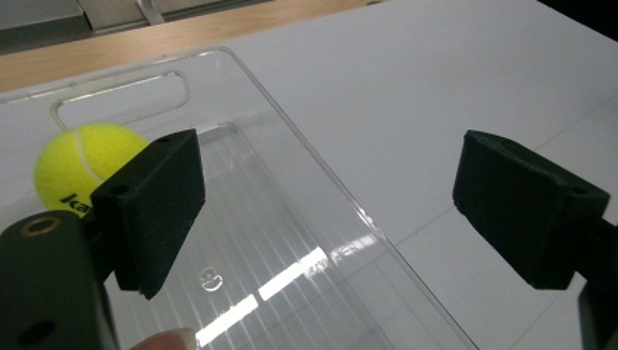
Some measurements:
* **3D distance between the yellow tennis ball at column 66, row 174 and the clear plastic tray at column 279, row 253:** 5.2 in.
